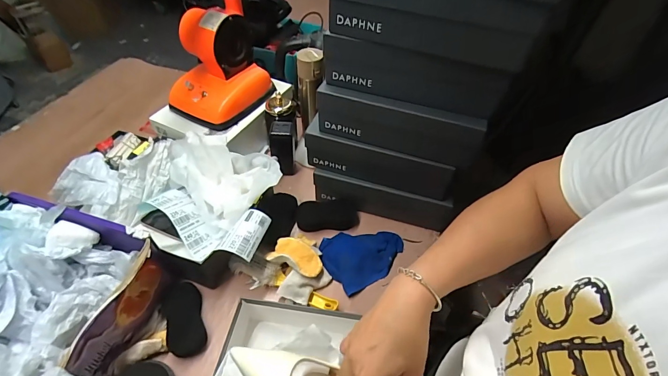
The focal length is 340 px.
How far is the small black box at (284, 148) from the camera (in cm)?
84.3
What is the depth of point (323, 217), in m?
0.757
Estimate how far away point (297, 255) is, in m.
0.655
